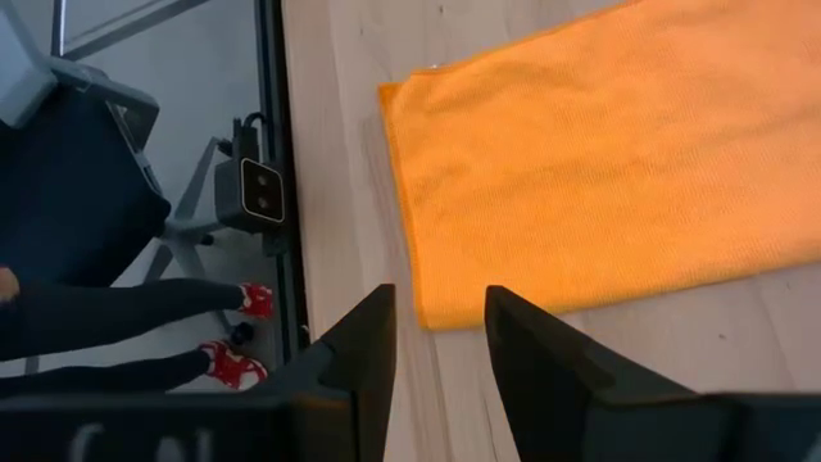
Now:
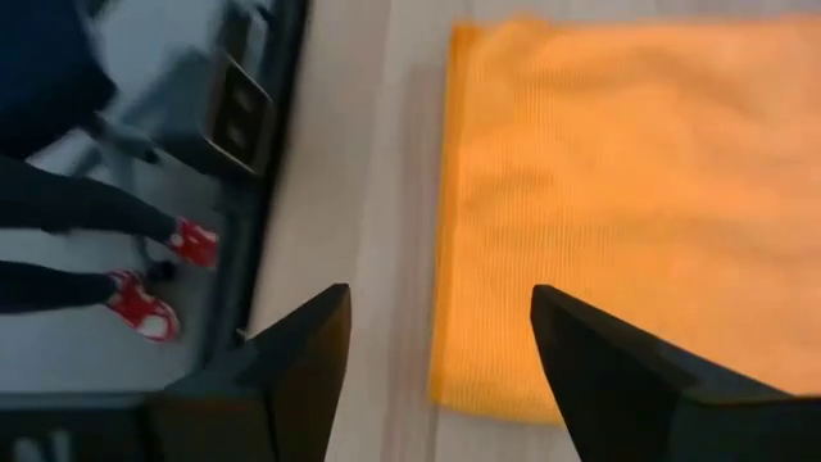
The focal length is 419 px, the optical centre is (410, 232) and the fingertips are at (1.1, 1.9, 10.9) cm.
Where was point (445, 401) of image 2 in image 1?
[430, 325]
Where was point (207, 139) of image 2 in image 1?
[249, 211]
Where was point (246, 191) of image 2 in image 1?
[281, 236]
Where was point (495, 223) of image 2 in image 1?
[437, 207]
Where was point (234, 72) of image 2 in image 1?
[249, 164]
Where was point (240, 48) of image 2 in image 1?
[253, 147]
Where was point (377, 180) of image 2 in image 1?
[359, 204]
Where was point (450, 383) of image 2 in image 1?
[429, 310]
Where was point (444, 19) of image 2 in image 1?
[372, 85]
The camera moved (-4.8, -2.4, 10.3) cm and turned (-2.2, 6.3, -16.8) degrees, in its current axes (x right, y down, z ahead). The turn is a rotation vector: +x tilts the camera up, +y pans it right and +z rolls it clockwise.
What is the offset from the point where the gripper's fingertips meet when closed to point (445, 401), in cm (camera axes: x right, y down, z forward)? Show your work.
Same point in image 1: (430, 325)
Lens distortion: small
With the camera's turn undone = (430, 325) rotated by (2.2, -6.3, 16.8) degrees = (359, 304)
Parallax in y = 304 - 401 = -97 px
Pixels from centre = 304 - 232 = 72 px
Depth = (focal length * move down - pixels from centre * move ahead) / parallax = (419 * (-2.4) - 72 * 10.3) / (-97) = (-1005.6 - 741.6) / (-97) = -1747.2 / (-97) = 18.0 cm
Right of the camera = (x - centre x) * depth / focal length = (445 - 410) * 18.0 / 419 = 1.5 cm
Down from the camera = (y - centre y) * depth / focal length = (401 - 232) * 18.0 / 419 = 7.3 cm
From the fingertips = (right, down, depth) - fingertips = (1.5, 7.3, 18.0) - (1.1, 1.9, 10.9) = (0.4, 5.4, 7.1) cm
Between the fingers? no
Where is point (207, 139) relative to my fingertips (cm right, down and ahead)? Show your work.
Same point in image 1: (249, 211)
Lens distortion: small
With the camera's turn undone = (249, 211) rotated by (2.2, -6.3, 16.8) degrees = (210, 138)
Parallax in x = 210 - 207 = 3 px, too small to triangulate
Estimated depth: about 17.5 cm
Right of the camera = (x - centre x) * depth / focal length = (207 - 410) * 17.5 / 419 = -8.5 cm
Down from the camera = (y - centre y) * depth / focal length = (139 - 232) * 17.5 / 419 = -3.9 cm
From the fingertips = (right, down, depth) - fingertips = (-8.5, -3.9, 17.5) - (1.1, 1.9, 10.9) = (-9.6, -5.8, 6.6) cm
Between the fingers? no
